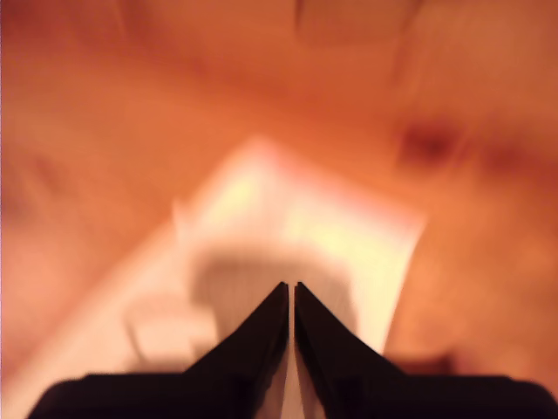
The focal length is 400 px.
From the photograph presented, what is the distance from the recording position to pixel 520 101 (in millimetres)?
277

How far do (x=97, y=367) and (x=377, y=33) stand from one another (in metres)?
0.308

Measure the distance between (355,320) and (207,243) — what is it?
110 millimetres

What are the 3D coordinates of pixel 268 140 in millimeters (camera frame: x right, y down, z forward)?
(-12, -51, 292)

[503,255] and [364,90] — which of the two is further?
[364,90]

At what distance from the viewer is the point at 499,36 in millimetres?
295

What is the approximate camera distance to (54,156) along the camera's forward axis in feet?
1.016

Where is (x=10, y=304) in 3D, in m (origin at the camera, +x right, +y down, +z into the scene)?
(-0.188, 0.065, 0.274)

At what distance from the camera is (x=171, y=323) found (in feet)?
0.844

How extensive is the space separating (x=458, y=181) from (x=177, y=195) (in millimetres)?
194

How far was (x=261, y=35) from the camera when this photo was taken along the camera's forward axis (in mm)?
322

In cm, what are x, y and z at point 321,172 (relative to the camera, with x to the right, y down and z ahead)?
(2.6, -2.6, 27.9)

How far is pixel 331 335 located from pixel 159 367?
192 millimetres

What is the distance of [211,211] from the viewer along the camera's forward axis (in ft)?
0.914

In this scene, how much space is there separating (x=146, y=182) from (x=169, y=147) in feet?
0.103

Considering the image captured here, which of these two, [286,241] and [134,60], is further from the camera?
[134,60]

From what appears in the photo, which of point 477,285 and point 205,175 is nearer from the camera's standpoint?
point 477,285

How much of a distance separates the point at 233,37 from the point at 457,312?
0.263m

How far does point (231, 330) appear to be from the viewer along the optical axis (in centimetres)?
25.2

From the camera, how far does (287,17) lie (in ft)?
1.062

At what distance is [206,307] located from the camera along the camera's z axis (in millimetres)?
258
